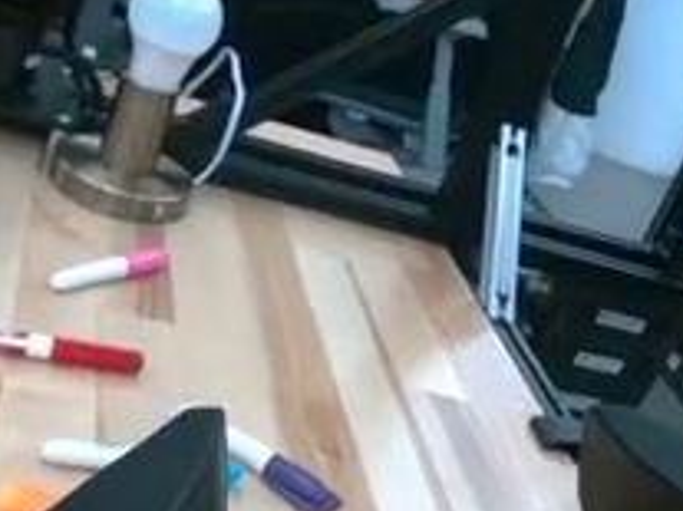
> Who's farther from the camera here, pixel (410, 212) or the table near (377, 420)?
pixel (410, 212)
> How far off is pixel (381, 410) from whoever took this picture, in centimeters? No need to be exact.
58 cm
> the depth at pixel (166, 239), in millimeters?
679 mm
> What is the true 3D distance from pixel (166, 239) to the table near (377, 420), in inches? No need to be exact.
8 in
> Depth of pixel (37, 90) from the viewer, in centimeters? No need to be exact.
75 cm
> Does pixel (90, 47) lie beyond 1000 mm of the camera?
no
